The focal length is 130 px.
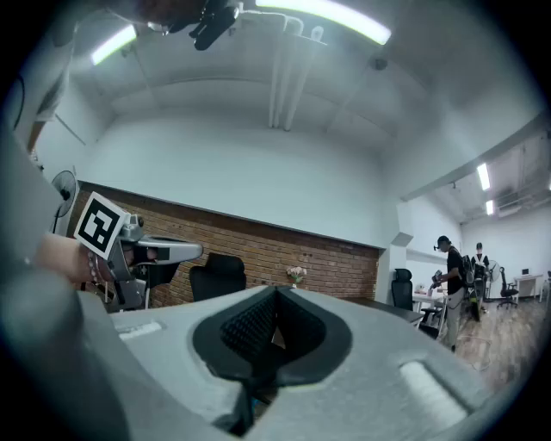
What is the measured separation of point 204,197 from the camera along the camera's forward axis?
123.0cm

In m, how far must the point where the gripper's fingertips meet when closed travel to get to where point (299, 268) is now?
1.25

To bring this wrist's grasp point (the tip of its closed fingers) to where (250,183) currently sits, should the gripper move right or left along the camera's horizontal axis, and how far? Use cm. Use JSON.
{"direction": "left", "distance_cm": 28.2}

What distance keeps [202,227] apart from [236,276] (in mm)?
632

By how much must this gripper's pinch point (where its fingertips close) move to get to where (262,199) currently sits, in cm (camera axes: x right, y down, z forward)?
(-14.6, -26.4, 123.1)

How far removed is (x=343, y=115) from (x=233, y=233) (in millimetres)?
2271

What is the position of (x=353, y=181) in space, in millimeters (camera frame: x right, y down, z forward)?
(1082, -541, 1637)

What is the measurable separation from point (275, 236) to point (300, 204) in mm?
438

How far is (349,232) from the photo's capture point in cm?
141.8

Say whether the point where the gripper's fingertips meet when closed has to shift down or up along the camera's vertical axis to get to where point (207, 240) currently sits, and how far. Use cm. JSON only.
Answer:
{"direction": "down", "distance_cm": 17.2}

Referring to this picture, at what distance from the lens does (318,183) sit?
151.5cm

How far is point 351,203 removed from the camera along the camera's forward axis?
153.0cm

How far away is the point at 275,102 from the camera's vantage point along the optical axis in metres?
1.25

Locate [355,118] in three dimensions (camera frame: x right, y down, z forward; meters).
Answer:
(1.213, -1.550, 1.500)

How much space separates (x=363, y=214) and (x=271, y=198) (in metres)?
1.23

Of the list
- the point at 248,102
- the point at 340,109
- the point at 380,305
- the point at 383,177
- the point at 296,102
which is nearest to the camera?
the point at 380,305

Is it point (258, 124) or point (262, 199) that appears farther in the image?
point (258, 124)

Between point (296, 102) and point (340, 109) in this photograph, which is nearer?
point (296, 102)

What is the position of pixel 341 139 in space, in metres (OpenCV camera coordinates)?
(1.078, -1.330, 1.834)

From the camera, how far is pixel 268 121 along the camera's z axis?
1.66 meters

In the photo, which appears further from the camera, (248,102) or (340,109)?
(248,102)

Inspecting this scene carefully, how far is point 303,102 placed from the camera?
146.6cm

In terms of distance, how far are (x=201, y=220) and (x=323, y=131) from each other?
220.3 cm

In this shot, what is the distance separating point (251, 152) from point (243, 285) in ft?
4.87

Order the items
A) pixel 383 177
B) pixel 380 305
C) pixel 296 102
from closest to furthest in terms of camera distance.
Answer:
pixel 380 305 < pixel 296 102 < pixel 383 177

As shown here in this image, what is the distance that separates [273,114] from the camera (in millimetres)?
1420

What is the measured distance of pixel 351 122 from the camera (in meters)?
1.59
